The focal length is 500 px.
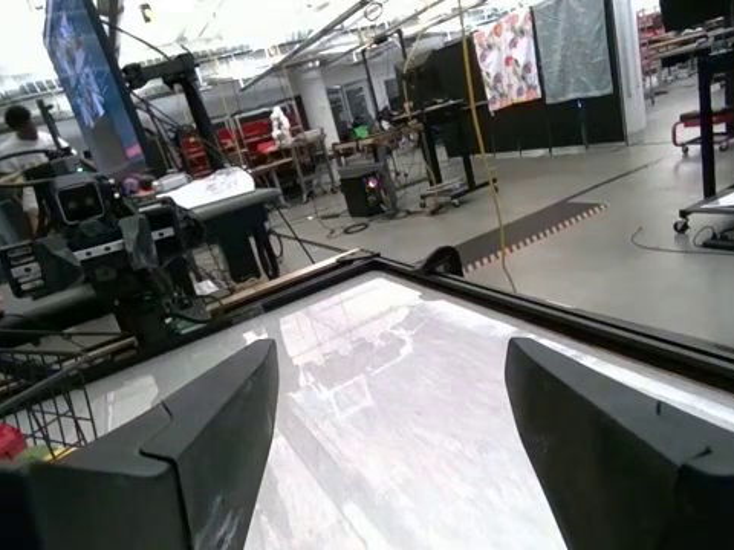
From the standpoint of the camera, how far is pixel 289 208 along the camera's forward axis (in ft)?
19.334

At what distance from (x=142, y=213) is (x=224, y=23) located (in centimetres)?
516.4

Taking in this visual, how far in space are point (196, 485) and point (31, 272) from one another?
57.7cm

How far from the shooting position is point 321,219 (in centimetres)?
566.1

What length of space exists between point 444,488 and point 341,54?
5586 mm

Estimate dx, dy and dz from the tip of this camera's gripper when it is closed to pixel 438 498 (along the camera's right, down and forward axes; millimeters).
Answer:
(39, 125, 209)

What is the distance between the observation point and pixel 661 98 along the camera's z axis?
235.71 inches

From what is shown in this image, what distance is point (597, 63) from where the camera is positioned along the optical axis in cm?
526.4

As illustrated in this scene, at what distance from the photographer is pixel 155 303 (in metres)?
0.703

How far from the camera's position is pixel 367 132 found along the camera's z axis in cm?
537.0

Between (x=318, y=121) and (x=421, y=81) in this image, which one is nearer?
(x=421, y=81)

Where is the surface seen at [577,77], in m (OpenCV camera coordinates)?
(2.272, -2.144, 5.441)

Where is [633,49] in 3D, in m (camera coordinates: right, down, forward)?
(2.744, -2.324, 5.186)

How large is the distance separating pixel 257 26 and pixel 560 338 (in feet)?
17.835

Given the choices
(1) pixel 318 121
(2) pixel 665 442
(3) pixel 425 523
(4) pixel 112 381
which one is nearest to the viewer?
(2) pixel 665 442

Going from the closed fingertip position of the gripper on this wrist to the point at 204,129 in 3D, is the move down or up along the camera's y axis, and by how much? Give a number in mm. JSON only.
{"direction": "up", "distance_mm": 460}

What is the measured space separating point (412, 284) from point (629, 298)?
6.377 feet

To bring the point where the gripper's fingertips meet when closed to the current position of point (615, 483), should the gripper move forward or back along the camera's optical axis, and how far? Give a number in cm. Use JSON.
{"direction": "back", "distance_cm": 3.9}

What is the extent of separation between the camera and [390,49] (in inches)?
212.20

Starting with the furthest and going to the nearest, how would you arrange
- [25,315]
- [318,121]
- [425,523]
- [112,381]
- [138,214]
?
[318,121] > [25,315] > [112,381] > [138,214] > [425,523]

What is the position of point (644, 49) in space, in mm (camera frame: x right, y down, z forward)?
(2953, -2404, 5368)

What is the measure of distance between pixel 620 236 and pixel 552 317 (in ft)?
9.623

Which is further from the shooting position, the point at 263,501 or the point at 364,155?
the point at 364,155

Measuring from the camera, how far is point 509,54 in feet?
18.728

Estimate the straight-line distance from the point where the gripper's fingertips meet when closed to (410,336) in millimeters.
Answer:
455

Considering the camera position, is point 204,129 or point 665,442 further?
point 204,129

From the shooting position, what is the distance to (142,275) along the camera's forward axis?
66.6 cm
